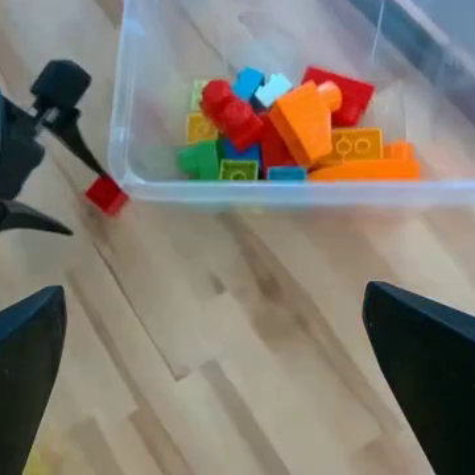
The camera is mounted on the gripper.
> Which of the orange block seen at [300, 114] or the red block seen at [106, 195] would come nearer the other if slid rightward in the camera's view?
the red block
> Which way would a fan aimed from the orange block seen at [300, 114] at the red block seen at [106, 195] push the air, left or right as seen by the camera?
left
